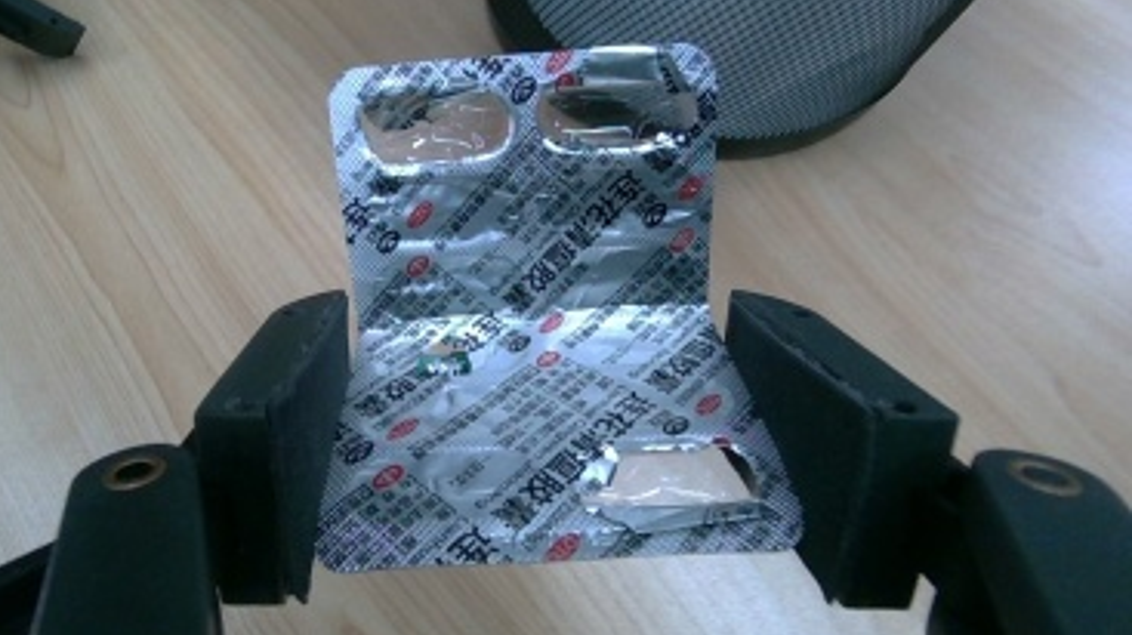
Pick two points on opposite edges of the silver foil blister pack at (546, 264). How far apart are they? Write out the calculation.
Real size ~ 7.0 cm
Endpoints: (536, 53), (561, 558)
Size in the image = sqrt((561 - 536)**2 + (558 - 53)**2) = 506 px
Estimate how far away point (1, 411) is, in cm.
23.2
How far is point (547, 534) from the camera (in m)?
0.082
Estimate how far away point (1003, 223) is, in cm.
24.7
